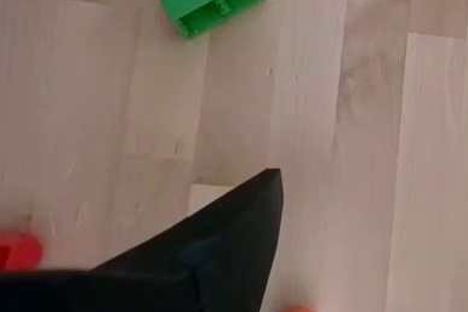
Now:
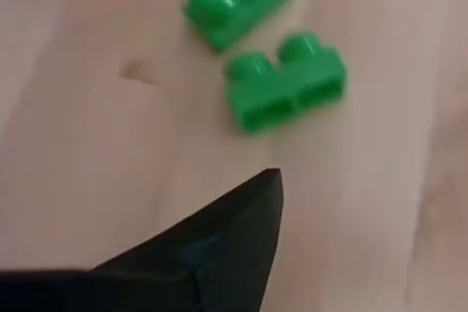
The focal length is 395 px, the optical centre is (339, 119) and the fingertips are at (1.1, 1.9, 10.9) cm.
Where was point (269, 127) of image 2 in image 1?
[204, 31]
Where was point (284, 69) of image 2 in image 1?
out of view
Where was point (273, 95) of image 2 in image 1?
[203, 0]
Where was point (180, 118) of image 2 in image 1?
[127, 30]
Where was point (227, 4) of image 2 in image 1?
out of view
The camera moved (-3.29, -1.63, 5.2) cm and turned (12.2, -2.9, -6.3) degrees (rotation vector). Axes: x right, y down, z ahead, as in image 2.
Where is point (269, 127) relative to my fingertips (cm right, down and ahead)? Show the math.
Same point in image 1: (204, 31)
Lens distortion: small
Corrected for the turn = (204, 31) rotated by (-12.2, 2.9, 6.3) degrees = (235, 105)
Disparity in x = 235 - 269 = -34 px
Pixels from centre = 235 - 339 = -104 px
Depth = (focal length · move right - pixels from centre · move ahead) / disparity = (395 · (-3.29) - (-104) · 5.2) / (-34) = (-1299.55 - (-540.8)) / (-34) = -758.75 / (-34) = 22.3 cm
Right of the camera = (x - centre x) · depth / focal length = (269 - 339) · 22.3 / 395 = -4.0 cm
Down from the camera = (y - centre y) · depth / focal length = (127 - 119) · 22.3 / 395 = 0.5 cm
From the fingertips = (right, down, depth) - fingertips = (-4.0, 0.5, 22.3) - (1.1, 1.9, 10.9) = (-5.1, -1.4, 11.4) cm
Between the fingers? no
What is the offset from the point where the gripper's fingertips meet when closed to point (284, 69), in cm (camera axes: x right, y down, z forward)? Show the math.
Same point in image 1: out of view, so can't triangulate
Depth by eye ≈ 20.6 cm
Right of the camera = (x - centre x) · depth / focal length = (284 - 339) · 20.6 / 395 = -2.9 cm
Down from the camera = (y - centre y) · depth / focal length = (69 - 119) · 20.6 / 395 = -2.6 cm
From the fingertips = (right, down, depth) - fingertips = (-2.9, -2.6, 20.6) - (1.1, 1.9, 10.9) = (-4.0, -4.5, 9.7) cm
Between the fingers? no
